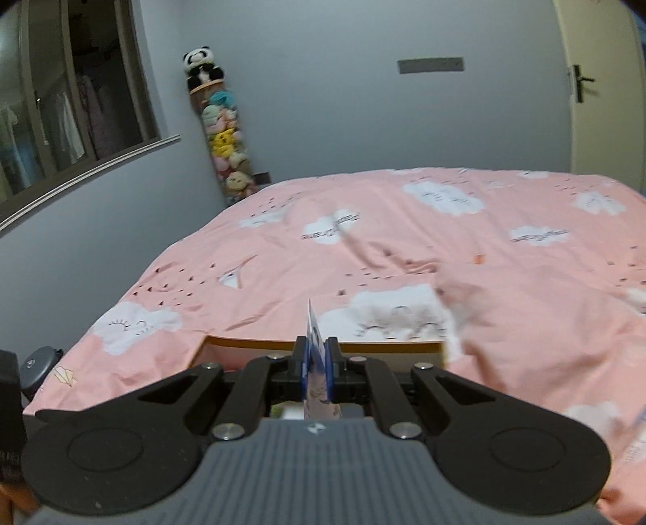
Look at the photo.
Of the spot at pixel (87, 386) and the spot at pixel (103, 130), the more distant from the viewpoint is the spot at pixel (103, 130).
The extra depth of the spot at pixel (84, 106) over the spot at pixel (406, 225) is 0.781 meters.
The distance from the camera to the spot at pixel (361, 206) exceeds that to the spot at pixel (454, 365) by 0.417 meters.
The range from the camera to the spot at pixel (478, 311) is 0.377 meters.
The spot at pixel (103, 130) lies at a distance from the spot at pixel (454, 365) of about 2.543 meters.
